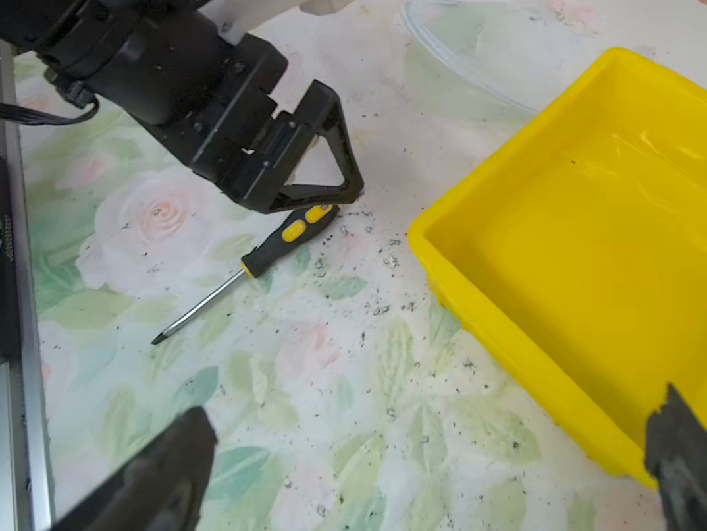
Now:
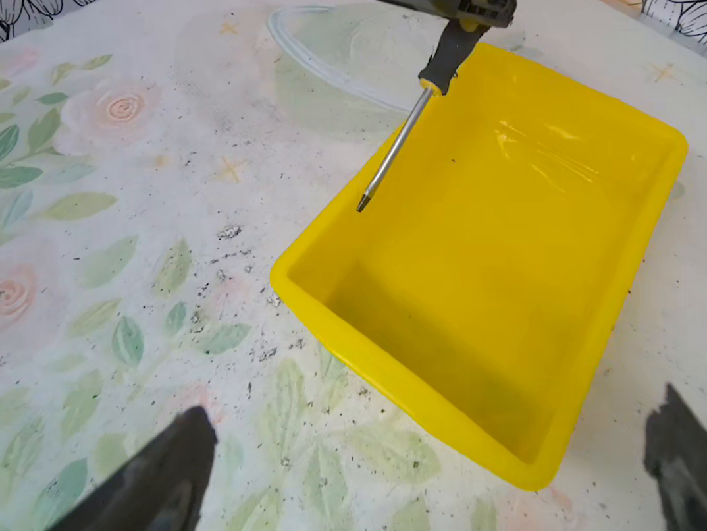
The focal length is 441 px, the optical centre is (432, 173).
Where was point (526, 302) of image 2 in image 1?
[640, 312]
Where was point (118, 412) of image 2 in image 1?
[247, 332]
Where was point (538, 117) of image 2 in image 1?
[670, 131]
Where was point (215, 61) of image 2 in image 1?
[351, 38]
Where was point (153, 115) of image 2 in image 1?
[294, 79]
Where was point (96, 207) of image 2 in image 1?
hidden
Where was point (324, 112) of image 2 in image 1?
[447, 97]
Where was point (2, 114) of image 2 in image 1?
hidden
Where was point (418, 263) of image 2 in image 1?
[532, 254]
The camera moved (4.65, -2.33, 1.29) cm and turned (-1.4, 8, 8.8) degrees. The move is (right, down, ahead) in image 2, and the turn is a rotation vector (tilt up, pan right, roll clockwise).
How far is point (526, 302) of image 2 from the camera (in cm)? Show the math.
Match in image 1: (640, 312)
Lens distortion: small, but non-square pixels can throw off triangulation
Estimated depth ≈ 31.8 cm
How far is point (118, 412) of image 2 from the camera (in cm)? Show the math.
Match in image 1: (247, 332)
Lens distortion: small, but non-square pixels can throw off triangulation
Estimated depth ≈ 28.6 cm
